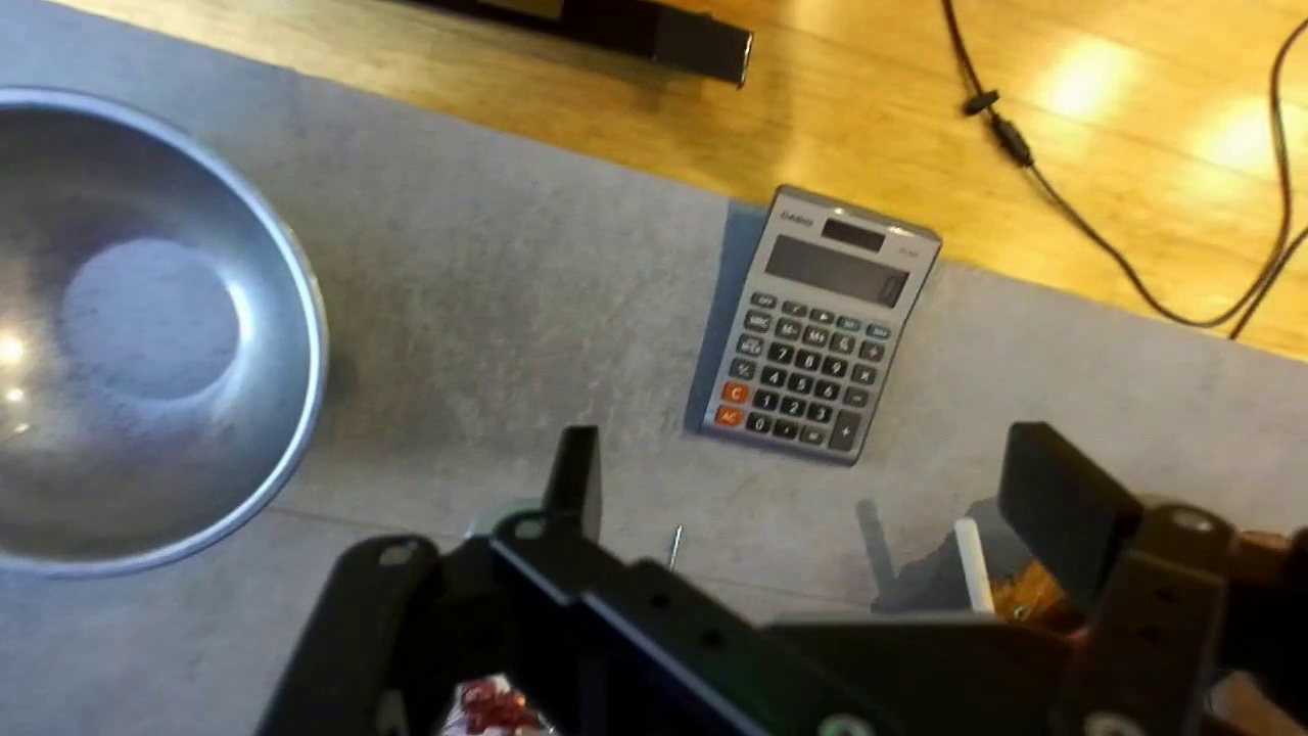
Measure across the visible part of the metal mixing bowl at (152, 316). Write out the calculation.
Physical size ~ 18.1 cm
Edge pixels: (163, 124), (163, 562)
Size in the image = 562 - 124 = 438 px
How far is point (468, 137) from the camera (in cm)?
39.0
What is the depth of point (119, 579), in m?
0.397
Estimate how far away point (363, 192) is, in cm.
38.6
